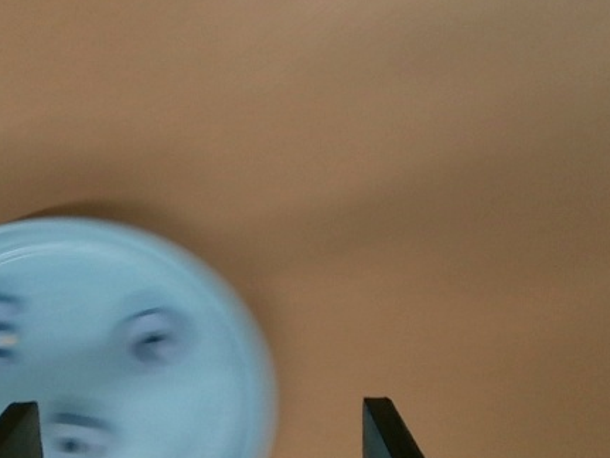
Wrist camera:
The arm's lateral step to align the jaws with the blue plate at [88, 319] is 6.3 centimetres left.
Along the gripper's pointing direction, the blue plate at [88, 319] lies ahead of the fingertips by 10.9 centimetres.
